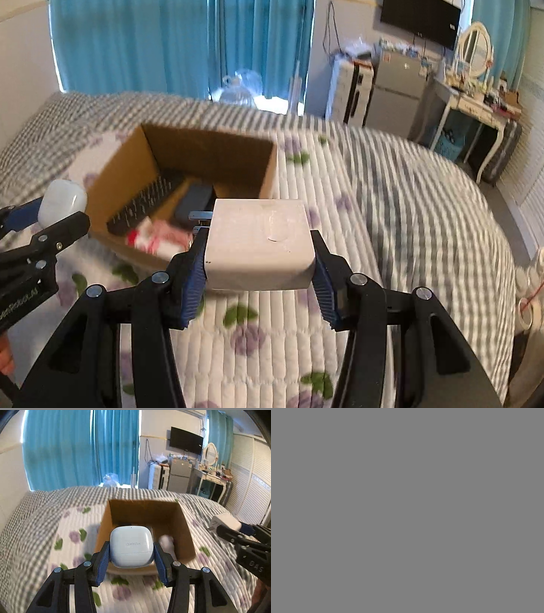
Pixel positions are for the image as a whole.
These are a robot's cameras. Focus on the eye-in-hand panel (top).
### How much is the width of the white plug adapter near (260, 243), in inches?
1.9in

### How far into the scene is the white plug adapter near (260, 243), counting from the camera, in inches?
4.0in

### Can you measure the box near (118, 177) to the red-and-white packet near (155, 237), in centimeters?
10.8cm

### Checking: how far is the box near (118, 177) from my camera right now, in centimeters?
30.4cm

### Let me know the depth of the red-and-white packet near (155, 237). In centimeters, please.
29.6cm

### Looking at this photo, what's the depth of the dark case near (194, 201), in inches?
12.6in

